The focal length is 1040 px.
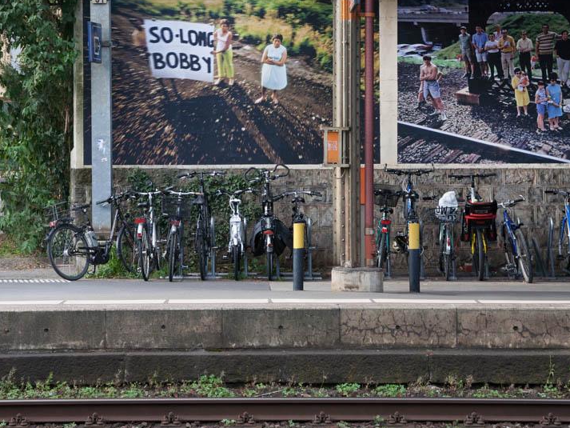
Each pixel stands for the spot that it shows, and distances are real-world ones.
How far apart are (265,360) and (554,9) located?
28.8 ft

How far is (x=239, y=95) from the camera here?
16.2 m

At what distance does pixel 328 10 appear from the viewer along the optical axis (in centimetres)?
1619

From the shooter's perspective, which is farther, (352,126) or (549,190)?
(549,190)

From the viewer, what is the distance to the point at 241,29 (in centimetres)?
1623

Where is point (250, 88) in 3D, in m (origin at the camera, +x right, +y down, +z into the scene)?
(-0.54, -1.96, 16.23)

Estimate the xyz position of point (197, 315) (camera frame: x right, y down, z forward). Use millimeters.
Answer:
(-856, 988, 10170)

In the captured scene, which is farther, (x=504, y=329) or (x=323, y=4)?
(x=323, y=4)

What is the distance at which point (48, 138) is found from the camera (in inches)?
693

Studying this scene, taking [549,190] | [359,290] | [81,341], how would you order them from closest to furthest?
[81,341]
[359,290]
[549,190]

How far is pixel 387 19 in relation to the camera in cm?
1603

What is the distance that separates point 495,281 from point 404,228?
1609 mm

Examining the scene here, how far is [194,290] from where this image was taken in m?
13.3

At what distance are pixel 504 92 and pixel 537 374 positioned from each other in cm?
707

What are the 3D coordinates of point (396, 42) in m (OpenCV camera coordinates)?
(1.72, -2.65, 16.06)

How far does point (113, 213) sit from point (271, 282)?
2.73m

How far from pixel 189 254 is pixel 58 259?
199cm

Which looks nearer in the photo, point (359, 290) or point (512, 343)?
point (512, 343)

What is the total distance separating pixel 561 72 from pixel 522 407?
8472 millimetres

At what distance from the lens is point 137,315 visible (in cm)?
1013

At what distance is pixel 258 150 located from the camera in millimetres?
16226

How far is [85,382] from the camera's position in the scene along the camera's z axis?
32.7 ft

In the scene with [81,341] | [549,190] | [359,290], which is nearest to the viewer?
[81,341]
